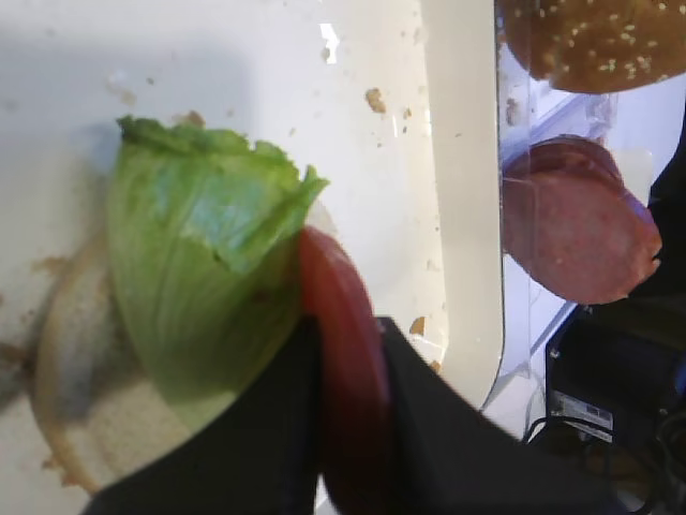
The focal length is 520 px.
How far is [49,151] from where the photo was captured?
107 millimetres

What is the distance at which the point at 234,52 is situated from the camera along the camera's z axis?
0.440 feet

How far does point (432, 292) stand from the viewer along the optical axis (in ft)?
0.783

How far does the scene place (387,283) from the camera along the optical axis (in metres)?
0.209

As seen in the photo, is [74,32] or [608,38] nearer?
[74,32]

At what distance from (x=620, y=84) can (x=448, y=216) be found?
0.080m

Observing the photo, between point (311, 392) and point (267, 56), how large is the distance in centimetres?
9.3

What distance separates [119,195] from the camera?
101 mm

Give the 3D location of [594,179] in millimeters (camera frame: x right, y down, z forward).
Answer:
(101, -21, 213)

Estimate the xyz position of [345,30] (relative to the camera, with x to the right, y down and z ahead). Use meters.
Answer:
(0.000, -0.062, 0.162)

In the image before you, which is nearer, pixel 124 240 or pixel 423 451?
pixel 423 451

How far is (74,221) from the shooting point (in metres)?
0.113

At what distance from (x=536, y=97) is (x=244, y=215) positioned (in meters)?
0.201

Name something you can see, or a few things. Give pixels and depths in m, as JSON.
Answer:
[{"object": "tomato slice", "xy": [341, 355], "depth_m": 0.095}, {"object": "lettuce leaf", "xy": [198, 269], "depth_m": 0.108}]

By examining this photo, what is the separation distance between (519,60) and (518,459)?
186mm

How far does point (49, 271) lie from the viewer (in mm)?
112

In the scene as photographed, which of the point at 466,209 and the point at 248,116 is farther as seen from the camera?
the point at 466,209

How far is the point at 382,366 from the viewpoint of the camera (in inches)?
3.61
